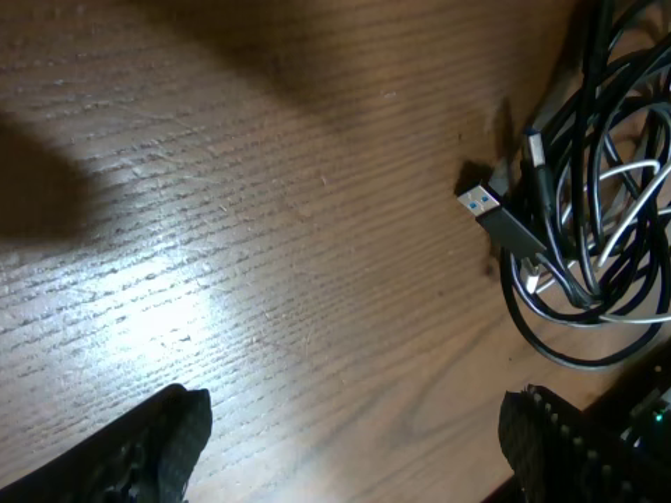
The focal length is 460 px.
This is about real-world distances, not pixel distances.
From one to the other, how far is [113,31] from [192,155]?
3.1 cm

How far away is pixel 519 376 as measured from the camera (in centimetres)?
28.3

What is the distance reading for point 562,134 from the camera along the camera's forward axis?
7.00 inches

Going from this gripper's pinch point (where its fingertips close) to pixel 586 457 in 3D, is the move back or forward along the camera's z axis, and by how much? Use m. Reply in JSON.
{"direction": "back", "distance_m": 0.026}

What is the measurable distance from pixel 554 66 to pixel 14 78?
0.18m

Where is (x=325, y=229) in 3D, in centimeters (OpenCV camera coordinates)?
(-0.3, -0.7, 14.9)

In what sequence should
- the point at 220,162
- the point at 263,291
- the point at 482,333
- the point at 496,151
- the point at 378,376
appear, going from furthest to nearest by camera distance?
the point at 482,333
the point at 378,376
the point at 496,151
the point at 263,291
the point at 220,162

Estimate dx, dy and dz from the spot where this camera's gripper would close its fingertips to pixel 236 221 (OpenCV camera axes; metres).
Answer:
(-0.032, -0.042, 0.036)

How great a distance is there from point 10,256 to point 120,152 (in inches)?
1.32

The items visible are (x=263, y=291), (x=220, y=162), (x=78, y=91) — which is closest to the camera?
(x=78, y=91)

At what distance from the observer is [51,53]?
9.3 cm

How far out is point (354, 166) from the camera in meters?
0.14

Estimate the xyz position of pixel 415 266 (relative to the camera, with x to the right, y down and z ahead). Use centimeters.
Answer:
(3.2, 0.6, 18.1)

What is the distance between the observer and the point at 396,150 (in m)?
0.15

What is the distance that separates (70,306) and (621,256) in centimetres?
23.8

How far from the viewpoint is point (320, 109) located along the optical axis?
0.425 ft

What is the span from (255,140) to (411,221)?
0.07 meters

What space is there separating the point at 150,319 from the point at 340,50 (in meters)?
0.09

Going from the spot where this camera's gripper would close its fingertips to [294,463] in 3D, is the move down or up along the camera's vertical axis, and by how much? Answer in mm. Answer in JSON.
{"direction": "down", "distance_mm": 57}

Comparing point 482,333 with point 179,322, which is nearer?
point 179,322

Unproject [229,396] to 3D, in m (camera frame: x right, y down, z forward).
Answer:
(-0.036, 0.050, 0.159)

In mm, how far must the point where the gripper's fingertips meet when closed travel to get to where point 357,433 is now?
126

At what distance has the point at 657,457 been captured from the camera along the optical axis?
0.38 meters

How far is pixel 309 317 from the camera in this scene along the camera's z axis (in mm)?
163

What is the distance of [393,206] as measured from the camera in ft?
0.53

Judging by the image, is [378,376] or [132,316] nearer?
[132,316]

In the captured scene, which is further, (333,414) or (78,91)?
(333,414)
